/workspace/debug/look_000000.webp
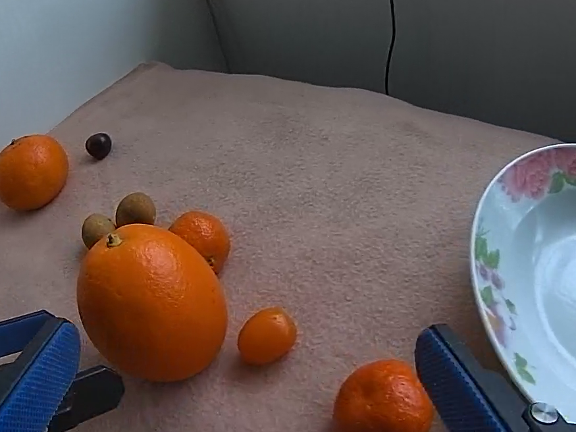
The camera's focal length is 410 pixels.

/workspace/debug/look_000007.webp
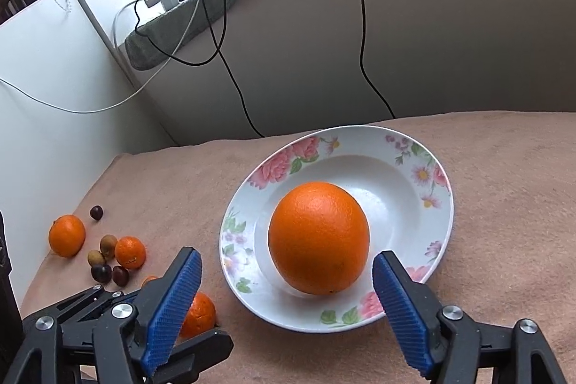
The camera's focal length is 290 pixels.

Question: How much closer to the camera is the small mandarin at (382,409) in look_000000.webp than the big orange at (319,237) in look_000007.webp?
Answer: 31 mm

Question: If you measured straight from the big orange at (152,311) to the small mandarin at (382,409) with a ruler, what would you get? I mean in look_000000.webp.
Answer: ~94 mm

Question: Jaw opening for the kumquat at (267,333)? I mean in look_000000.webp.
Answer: ~29 mm

